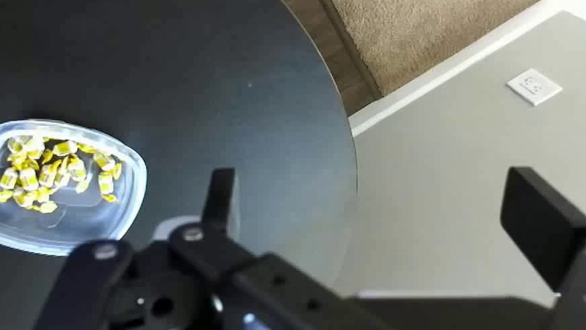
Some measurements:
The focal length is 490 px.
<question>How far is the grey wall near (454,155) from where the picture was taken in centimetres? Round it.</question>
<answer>132</answer>
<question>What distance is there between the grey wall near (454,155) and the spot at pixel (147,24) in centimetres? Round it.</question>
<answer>101</answer>
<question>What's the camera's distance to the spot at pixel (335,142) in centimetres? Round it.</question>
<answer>67</answer>
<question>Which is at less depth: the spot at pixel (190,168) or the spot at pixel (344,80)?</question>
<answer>spot at pixel (190,168)</answer>
